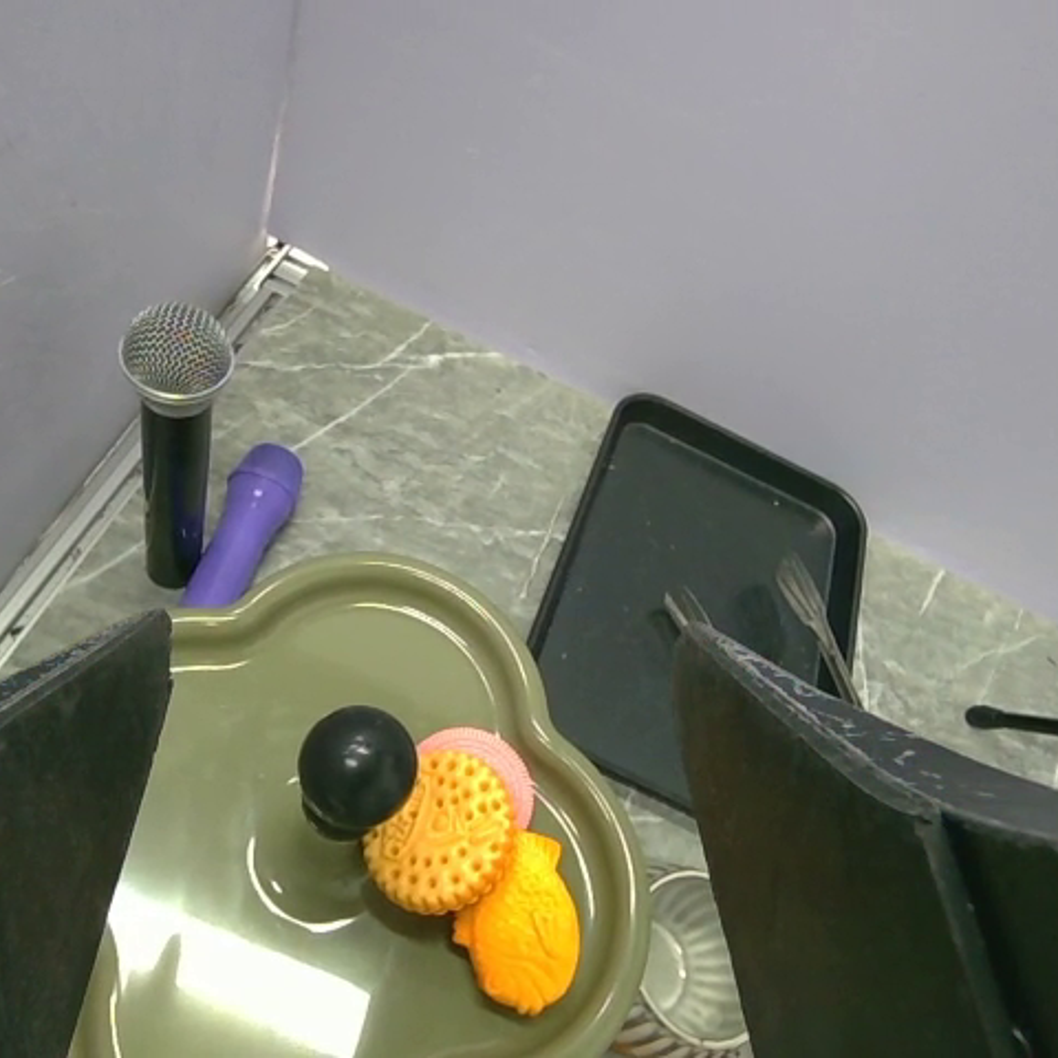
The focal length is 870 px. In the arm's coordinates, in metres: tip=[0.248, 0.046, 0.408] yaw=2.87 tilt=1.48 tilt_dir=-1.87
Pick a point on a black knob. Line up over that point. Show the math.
Black knob: at (355, 754)
Going straight down, the gripper lands at: (349, 761)
Gap right in the picture ≈ 0.002 m
Gap up in the picture ≈ 0.001 m
Picture right, in the arm's axes = (cos(yaw), sin(yaw)) = (cos(2.87), sin(2.87)) = (-0.963, 0.268)
Picture up, in the arm's axes = (-sin(yaw), cos(yaw)) = (-0.268, -0.963)
Move = gap right · picture right + gap up · picture up = 0.002 · (-0.963, 0.268) + 0.001 · (-0.268, -0.963) = (-0.002, 0.000) m
Goal = tip + move = (0.248, 0.046) + (-0.002, 0.000) = (0.246, 0.046) m
Length of the move = √((-0.002)² + 0.000²) = 0.002 m
Lined up before moving (within 0.02 m)? 0.002 < 0.02, so yes
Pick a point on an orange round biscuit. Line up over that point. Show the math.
Orange round biscuit: at (439, 854)
Going straight down, the gripper lands at: (349, 761)
Gap right in the picture ≈ 0.036 m
Gap up in the picture ≈ -0.007 m
Picture right, in the arm's axes = (cos(yaw), sin(yaw)) = (cos(2.87), sin(2.87)) = (-0.963, 0.268)
Picture up, in the arm's axes = (-sin(yaw), cos(yaw)) = (-0.268, -0.963)
Move = gap right · picture right + gap up · picture up = 0.036 · (-0.963, 0.268) + (-0.007) · (-0.268, -0.963) = (-0.033, 0.016) m
Goal = tip + move = (0.248, 0.046) + (-0.033, 0.016) = (0.215, 0.062) m
Length of the move = √((-0.033)² + 0.016²) = 0.037 m
Lined up before moving (within 0.02 m)? 0.037 ≥ 0.02, so no
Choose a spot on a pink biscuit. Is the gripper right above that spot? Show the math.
Pink biscuit: at (488, 748)
Going straight down, the gripper lands at: (349, 761)
Gap right in the picture ≈ 0.057 m
Gap up in the picture ≈ 0.034 m
Picture right, in the arm's axes = (cos(yaw), sin(yaw)) = (cos(2.87), sin(2.87)) = (-0.963, 0.268)
Picture up, in the arm's axes = (-sin(yaw), cos(yaw)) = (-0.268, -0.963)
Move = gap right · picture right + gap up · picture up = 0.057 · (-0.963, 0.268) + 0.034 · (-0.268, -0.963) = (-0.064, -0.017) m
Goal = tip + move = (0.248, 0.046) + (-0.064, -0.017) = (0.184, 0.029) m
Length of the move = √((-0.064)² + (-0.017)²) = 0.066 m
Lined up (within 0.02 m)? 0.066 ≥ 0.02, so no
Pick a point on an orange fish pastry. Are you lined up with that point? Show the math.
Orange fish pastry: at (516, 935)
Going straight down, the gripper lands at: (349, 761)
Gap right in the picture ≈ 0.062 m
Gap up in the picture ≈ -0.025 m
Picture right, in the arm's axes = (cos(yaw), sin(yaw)) = (cos(2.87), sin(2.87)) = (-0.963, 0.268)
Picture up, in the arm's axes = (-sin(yaw), cos(yaw)) = (-0.268, -0.963)
Move = gap right · picture right + gap up · picture up = 0.062 · (-0.963, 0.268) + (-0.025) · (-0.268, -0.963) = (-0.053, 0.041) m
Goal = tip + move = (0.248, 0.046) + (-0.053, 0.041) = (0.195, 0.087) m
Length of the move = √((-0.053)² + 0.041²) = 0.067 m
Lined up (within 0.02 m)? 0.067 ≥ 0.02, so no
